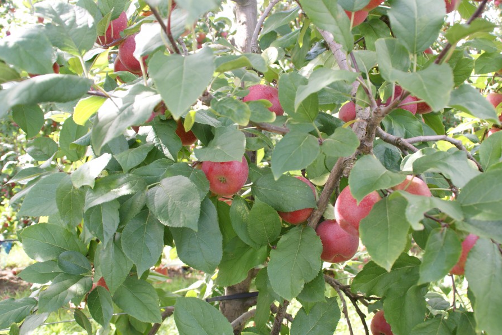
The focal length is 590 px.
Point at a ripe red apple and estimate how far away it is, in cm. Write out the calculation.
Pixel: (353, 210)
Opposite edges: (339, 224), (374, 191)
Apparent size = sqrt((374 - 339)^2 + (224 - 191)^2) = 48 px
Real size: about 6.2 cm
Distance from the camera = focal length * real size / apparent size = 590 * 6.2 / 48 = 76.2 cm
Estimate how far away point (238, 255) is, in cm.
95.2
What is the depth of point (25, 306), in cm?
92.0
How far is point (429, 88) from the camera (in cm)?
60.2
